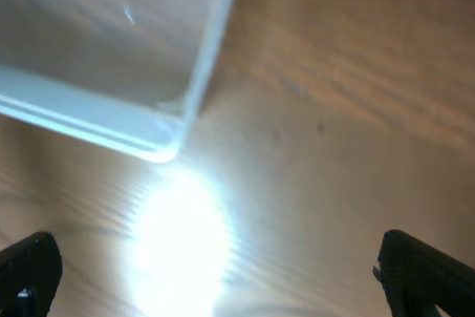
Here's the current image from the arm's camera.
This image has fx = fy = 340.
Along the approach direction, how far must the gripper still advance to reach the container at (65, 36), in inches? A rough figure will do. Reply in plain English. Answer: 10 inches ahead.
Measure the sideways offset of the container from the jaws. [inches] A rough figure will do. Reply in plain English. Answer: 6 inches to the left, more or less.
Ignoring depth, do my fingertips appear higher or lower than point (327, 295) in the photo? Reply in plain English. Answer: The fingertips are higher in the photo.
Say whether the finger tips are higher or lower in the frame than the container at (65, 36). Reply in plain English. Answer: The finger tips are lower in the frame.
